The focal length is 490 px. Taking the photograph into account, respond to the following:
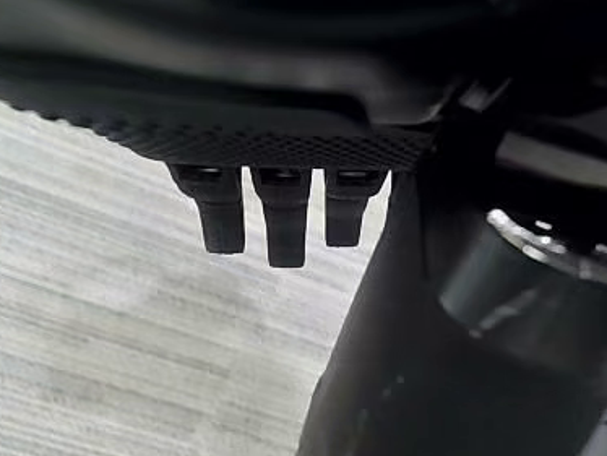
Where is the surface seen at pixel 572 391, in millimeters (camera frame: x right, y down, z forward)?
(44, 27, 76)

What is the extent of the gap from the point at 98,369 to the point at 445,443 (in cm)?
52.1

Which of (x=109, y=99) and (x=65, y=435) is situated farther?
(x=65, y=435)

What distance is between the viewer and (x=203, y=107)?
6.9 cm

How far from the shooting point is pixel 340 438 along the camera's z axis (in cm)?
10.5

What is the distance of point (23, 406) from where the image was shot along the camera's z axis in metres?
0.509

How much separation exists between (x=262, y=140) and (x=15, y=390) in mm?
546

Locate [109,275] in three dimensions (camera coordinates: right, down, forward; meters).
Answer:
(-0.218, 0.054, 0.571)

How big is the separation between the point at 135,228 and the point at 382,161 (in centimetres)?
54.7

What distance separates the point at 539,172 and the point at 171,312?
1.771 feet

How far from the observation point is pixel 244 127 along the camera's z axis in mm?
76

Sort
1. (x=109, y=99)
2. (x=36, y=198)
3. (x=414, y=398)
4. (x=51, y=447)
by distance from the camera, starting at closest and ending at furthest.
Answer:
(x=109, y=99), (x=414, y=398), (x=51, y=447), (x=36, y=198)

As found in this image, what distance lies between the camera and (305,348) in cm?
58.9

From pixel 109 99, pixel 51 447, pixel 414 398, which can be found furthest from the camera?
pixel 51 447

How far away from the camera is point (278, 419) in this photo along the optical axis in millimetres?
555

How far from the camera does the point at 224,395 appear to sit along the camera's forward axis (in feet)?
1.811

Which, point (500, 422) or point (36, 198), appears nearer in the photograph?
point (500, 422)

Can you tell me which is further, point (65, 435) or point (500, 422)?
point (65, 435)

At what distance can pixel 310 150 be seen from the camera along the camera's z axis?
8.6cm

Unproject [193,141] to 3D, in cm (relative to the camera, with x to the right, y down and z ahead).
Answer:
(-1.8, -1.4, 8.2)

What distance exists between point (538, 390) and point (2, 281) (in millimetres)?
589

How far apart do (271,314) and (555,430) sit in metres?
0.524

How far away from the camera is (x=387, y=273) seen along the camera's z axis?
0.316 ft
